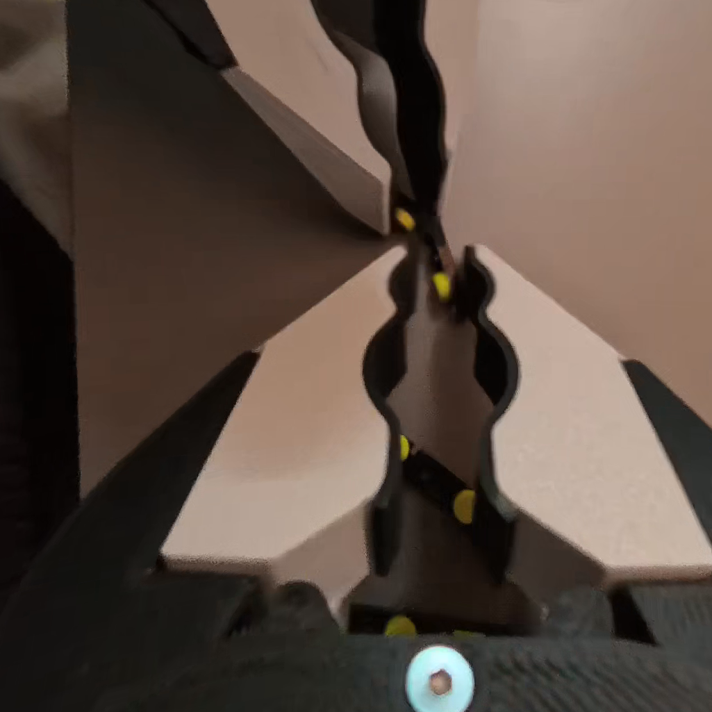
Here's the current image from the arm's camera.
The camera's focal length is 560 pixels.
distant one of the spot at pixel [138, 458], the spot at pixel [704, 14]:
The spot at pixel [704, 14]
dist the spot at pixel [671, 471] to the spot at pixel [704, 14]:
156 mm
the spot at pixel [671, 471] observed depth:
71 mm
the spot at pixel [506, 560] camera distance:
76 mm
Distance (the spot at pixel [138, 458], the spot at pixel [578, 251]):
121 mm
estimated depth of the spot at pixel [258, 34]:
96 mm
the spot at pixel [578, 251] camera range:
149 mm
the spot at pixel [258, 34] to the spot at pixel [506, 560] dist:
94 mm
